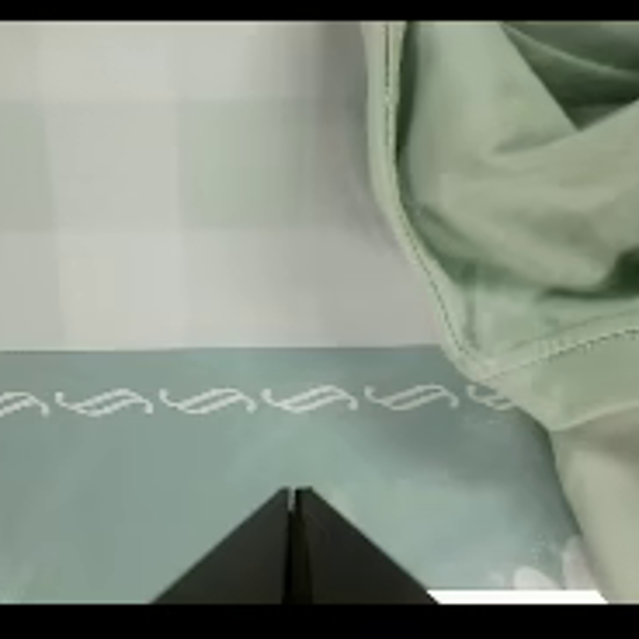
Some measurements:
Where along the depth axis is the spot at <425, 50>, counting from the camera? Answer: 25.3 cm
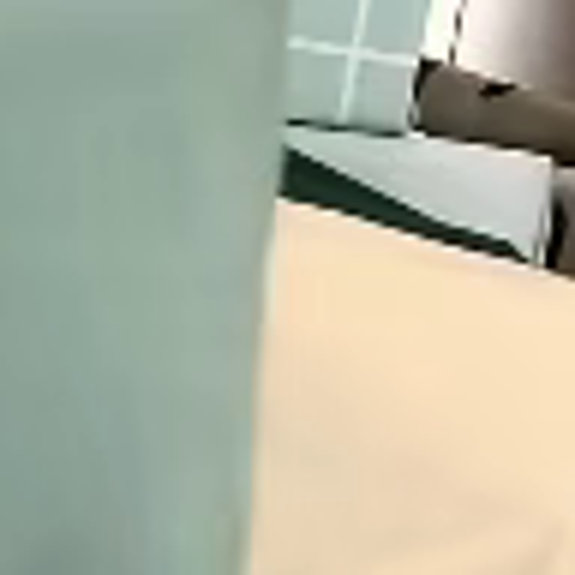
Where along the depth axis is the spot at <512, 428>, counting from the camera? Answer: 50.0 cm
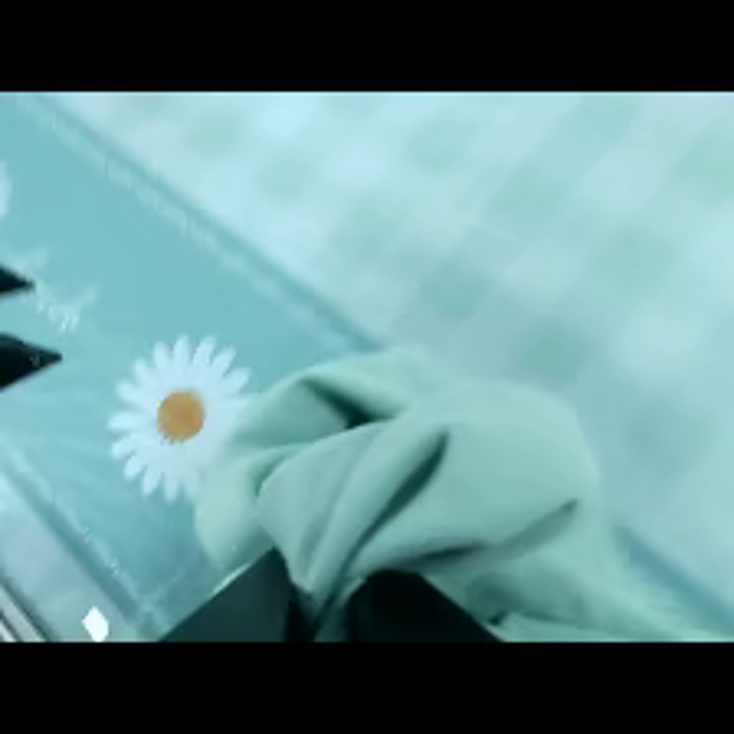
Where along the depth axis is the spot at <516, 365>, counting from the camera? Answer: 46.4 cm
